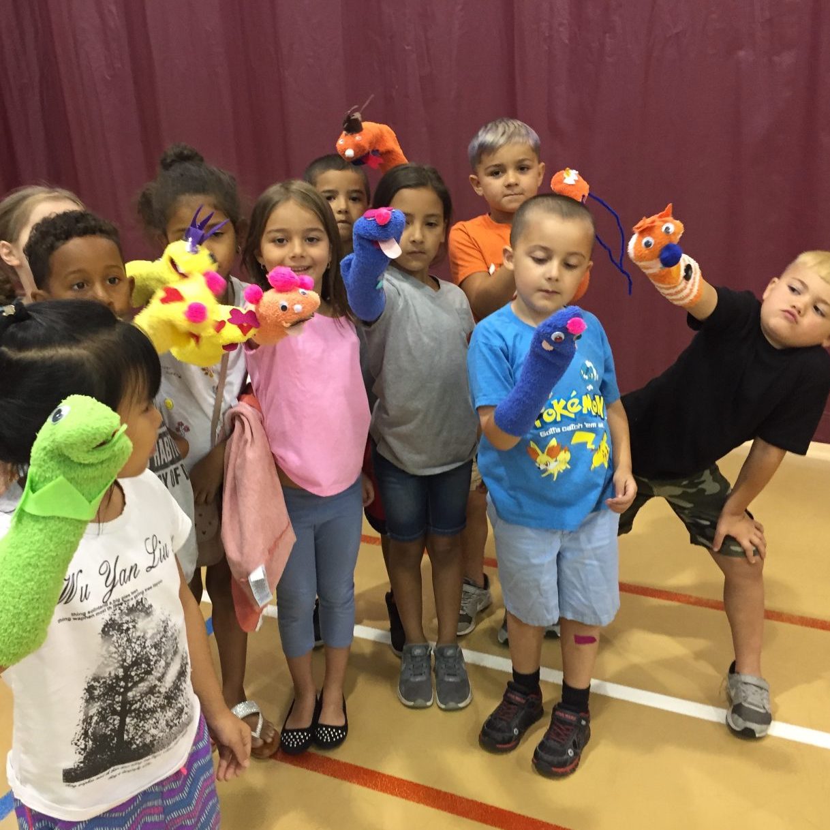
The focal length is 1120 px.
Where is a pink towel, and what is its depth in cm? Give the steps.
Position in the image: (251, 510)
Edge pixels: (247, 395), (255, 627)
Span in pixels = sqrt((255 - 247)**2 + (627 - 395)**2) = 232 px
Physical span ~ 40.1 cm
Depth = focal length * physical span / span in pixels = 1120 * 40.1 / 232 = 193.6 cm
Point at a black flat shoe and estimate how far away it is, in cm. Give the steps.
Position in the image: (330, 731)
Edge pixels: (322, 693), (328, 749)
Span in pixels = sqrt((328 - 322)**2 + (749 - 693)**2) = 56 px
Physical span ~ 10.9 cm
Depth = focal length * physical span / span in pixels = 1120 * 10.9 / 56 = 218.0 cm
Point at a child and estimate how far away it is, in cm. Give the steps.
Position in the image: (201, 402)
Edge pixels: (185, 144), (255, 754)
Span in pixels = sqrt((255 - 185)**2 + (754 - 144)**2) = 614 px
Physical span ~ 110.3 cm
Depth = focal length * physical span / span in pixels = 1120 * 110.3 / 614 = 201.2 cm
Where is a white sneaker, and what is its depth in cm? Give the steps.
Position in the image: (472, 604)
Edge pixels: (460, 636), (484, 574)
Span in pixels = sqrt((484 - 460)**2 + (636 - 574)**2) = 66 px
Physical span ~ 15.1 cm
Depth = focal length * physical span / span in pixels = 1120 * 15.1 / 66 = 256.2 cm
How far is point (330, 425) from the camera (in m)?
1.967
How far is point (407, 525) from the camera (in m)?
2.226
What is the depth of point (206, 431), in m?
1.955
